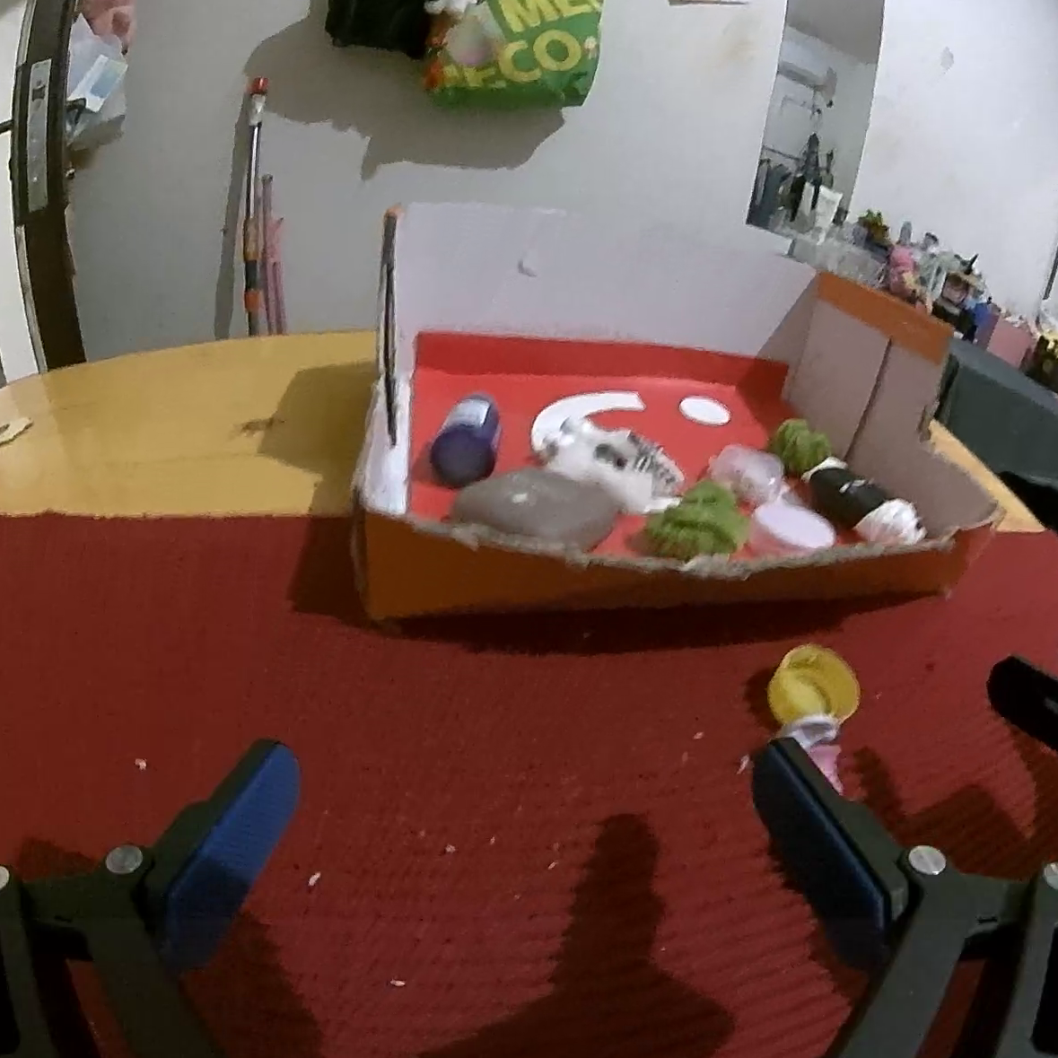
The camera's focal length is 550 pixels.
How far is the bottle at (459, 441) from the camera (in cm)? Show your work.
True size ~ 2.7 cm
Endpoints: (431, 441), (499, 441)
Apparent size = 499 - 431 = 68 px
Distance from the camera = focal length * true size / apparent size = 550 * 2.7 / 68 = 21.8 cm
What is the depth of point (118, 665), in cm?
14.8
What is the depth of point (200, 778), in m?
0.127
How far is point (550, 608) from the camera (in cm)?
17.6
